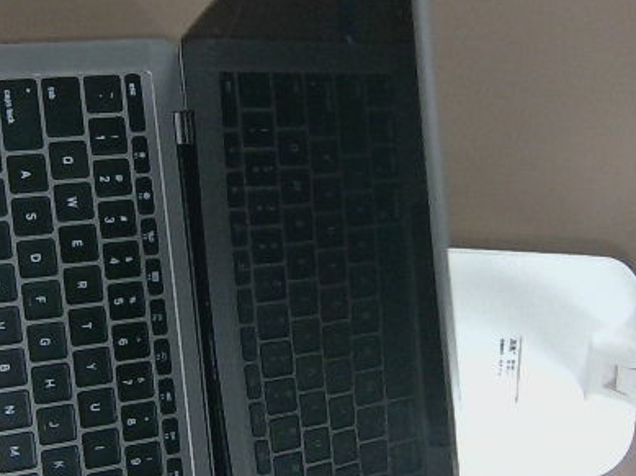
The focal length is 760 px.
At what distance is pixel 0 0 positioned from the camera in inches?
13.37

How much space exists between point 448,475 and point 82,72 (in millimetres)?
254

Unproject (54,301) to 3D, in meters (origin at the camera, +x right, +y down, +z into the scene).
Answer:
(-0.122, 0.030, 0.343)

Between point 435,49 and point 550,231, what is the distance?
118 millimetres

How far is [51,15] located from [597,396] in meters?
0.35

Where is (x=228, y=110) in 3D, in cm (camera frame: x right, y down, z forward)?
(-3.7, -5.2, 31.0)

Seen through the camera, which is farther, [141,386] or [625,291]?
[625,291]

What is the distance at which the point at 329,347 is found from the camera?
0.801 ft

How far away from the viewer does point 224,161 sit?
0.32m

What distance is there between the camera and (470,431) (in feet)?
1.34

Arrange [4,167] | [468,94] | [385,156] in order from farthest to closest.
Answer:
[468,94] > [4,167] > [385,156]

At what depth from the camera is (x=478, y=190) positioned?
41.4 centimetres

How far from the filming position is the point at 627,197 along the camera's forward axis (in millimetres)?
443

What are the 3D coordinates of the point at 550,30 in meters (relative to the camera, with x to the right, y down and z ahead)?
(0.125, -0.113, 0.426)

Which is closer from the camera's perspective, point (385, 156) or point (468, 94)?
point (385, 156)

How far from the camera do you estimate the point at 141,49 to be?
1.163 ft

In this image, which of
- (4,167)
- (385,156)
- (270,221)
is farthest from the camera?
(4,167)

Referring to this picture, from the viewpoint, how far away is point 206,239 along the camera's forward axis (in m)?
0.35

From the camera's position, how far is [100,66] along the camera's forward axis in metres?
0.35

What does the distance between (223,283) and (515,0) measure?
225 mm

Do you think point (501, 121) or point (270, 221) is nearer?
point (270, 221)

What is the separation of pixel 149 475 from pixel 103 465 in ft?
0.07

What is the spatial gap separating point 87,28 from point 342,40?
7.35 inches
